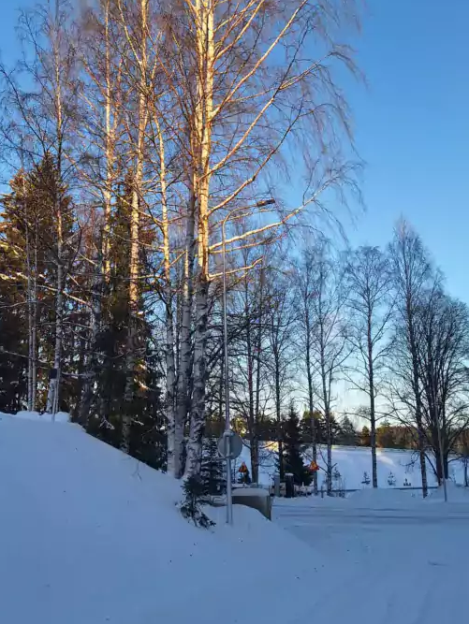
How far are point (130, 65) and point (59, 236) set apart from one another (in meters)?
4.10

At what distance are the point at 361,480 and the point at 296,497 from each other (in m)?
23.2

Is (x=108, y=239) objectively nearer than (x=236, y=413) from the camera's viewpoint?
Yes

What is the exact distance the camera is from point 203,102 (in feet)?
36.8

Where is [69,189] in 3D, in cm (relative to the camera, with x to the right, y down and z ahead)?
(-372, -276, 1396)

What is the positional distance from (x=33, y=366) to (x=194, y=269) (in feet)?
17.0

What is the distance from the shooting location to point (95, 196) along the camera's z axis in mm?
13908

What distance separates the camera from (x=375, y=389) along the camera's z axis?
116ft

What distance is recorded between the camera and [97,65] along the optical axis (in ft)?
43.7

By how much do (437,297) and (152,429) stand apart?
22125mm

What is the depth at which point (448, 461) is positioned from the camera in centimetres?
3796

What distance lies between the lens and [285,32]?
11.4 meters

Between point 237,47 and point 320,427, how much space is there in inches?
1200

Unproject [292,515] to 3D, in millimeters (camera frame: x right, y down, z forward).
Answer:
(2077, 7309, 23513)

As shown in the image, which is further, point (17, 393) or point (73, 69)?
point (17, 393)

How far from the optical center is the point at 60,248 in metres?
14.2

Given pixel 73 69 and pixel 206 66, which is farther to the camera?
pixel 73 69

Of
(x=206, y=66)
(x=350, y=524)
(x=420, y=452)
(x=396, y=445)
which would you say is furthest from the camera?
(x=396, y=445)

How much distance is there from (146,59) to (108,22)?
1634 mm

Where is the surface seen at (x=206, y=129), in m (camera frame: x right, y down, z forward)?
(-0.51, -3.34, 11.30)

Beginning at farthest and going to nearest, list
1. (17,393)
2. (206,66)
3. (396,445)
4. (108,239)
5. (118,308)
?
(396,445)
(17,393)
(118,308)
(108,239)
(206,66)

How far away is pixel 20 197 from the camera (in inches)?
576

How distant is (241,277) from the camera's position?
13106 millimetres
